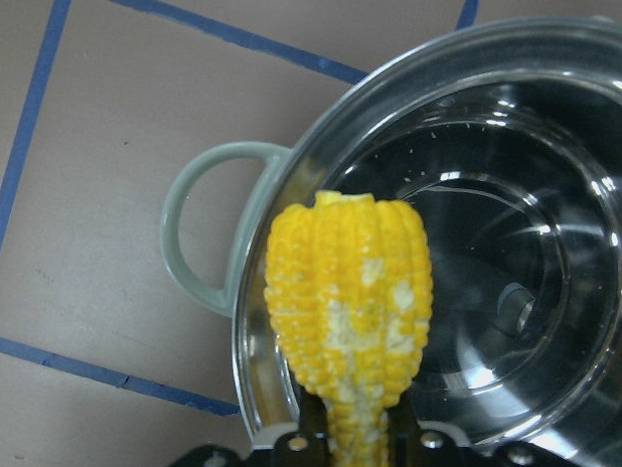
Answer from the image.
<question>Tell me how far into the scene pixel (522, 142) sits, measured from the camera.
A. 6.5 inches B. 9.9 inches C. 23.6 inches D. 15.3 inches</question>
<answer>B</answer>
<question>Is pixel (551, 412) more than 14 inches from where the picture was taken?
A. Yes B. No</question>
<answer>B</answer>
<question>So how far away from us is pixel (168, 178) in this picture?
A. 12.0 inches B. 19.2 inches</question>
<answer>A</answer>
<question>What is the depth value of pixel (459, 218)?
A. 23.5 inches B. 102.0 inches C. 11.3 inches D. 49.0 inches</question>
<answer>C</answer>
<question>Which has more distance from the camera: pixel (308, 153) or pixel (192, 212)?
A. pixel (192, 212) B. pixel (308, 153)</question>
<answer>A</answer>
